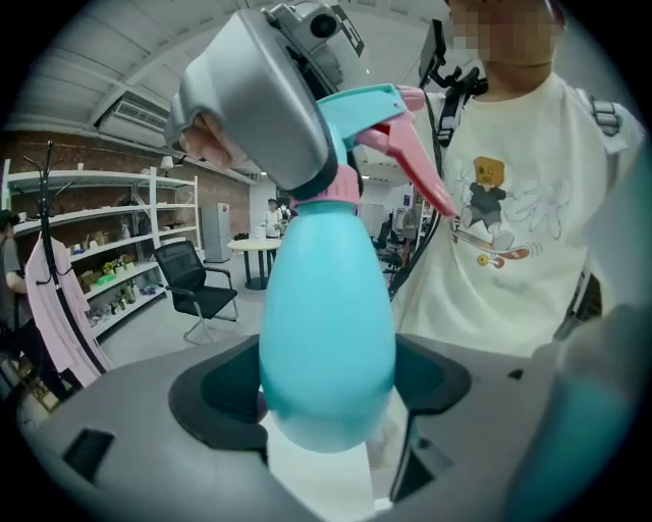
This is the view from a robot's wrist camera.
In the real scene, the spot at pixel (199, 335) and the spot at pixel (209, 290) are separated by 1.7 ft, point to point.
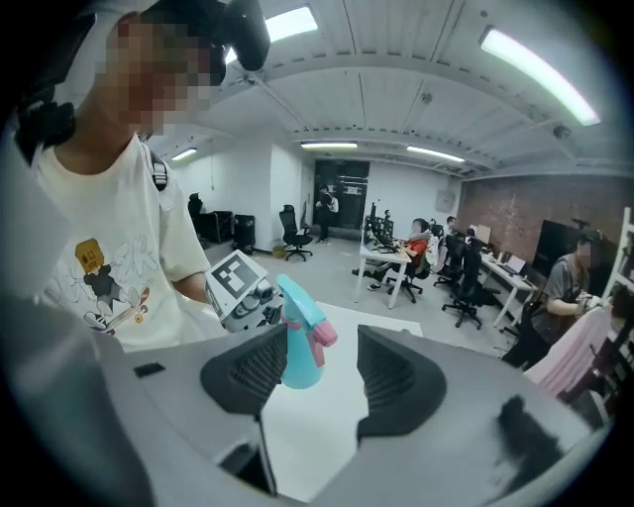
In the real scene, the spot at pixel (267, 182) and the spot at pixel (302, 279) are separated by 7.2 ft, point to point.
